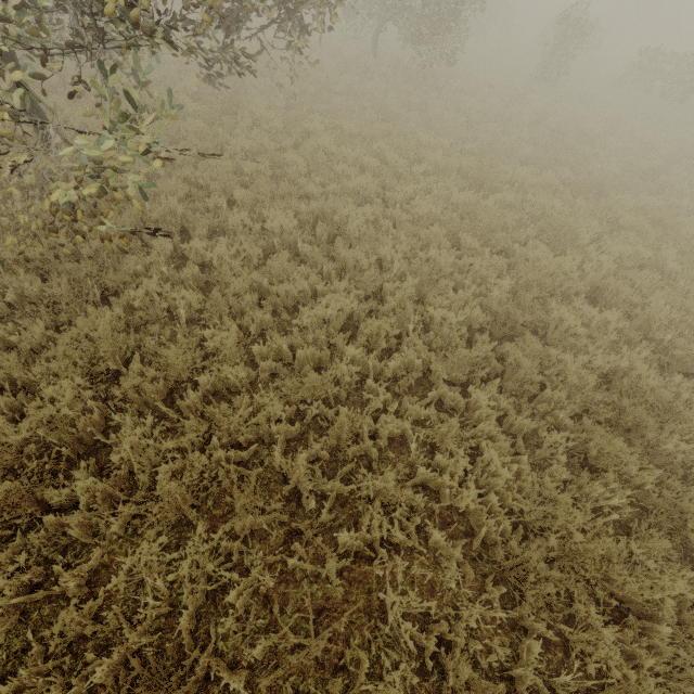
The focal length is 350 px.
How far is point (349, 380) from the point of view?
171 inches

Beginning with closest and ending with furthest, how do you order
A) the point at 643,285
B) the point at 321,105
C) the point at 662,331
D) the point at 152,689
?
the point at 152,689, the point at 662,331, the point at 643,285, the point at 321,105

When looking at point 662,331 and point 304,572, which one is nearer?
point 304,572

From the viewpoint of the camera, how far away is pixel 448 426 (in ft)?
13.2

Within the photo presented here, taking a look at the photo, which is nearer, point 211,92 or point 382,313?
point 382,313

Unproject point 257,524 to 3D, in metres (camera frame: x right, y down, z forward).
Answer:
(-0.88, 1.74, 3.40)

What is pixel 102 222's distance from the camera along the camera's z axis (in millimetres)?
3844

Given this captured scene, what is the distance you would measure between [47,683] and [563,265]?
322 inches

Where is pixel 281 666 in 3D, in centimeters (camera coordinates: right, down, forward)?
(-54, 263, 286)

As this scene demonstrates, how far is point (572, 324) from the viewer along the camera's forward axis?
17.2 ft

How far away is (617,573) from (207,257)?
249 inches

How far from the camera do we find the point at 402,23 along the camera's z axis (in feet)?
44.8

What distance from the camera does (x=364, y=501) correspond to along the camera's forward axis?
378cm

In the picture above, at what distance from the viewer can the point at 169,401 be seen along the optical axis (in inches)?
169

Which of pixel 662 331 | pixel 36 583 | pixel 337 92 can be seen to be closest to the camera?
pixel 36 583

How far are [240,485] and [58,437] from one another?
6.11 ft

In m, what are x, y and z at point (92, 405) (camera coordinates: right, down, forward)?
(-2.78, 0.64, 3.80)

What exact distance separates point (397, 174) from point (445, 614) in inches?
355

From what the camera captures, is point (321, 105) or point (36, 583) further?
point (321, 105)

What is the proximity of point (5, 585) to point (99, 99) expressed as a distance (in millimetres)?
12225

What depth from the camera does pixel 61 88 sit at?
32.0ft

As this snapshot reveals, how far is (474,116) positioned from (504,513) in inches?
517

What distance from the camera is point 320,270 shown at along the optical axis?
621 centimetres
